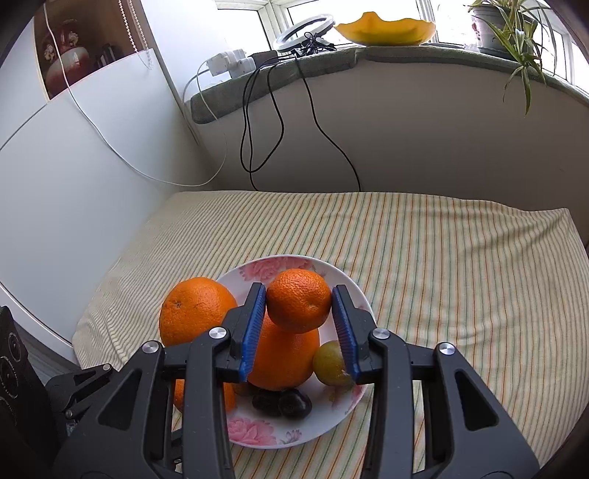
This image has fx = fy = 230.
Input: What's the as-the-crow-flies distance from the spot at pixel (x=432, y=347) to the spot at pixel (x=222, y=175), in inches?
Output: They're about 23.6 inches apart.
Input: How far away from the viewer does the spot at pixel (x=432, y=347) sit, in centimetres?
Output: It's about 14.4 centimetres away.
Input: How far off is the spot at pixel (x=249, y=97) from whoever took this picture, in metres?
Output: 0.390 metres or so.
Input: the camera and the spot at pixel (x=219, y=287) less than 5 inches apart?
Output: Nope.
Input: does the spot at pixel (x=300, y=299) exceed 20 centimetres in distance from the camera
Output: Nope.
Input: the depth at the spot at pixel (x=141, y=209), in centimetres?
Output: Roughly 44.5 centimetres from the viewpoint.
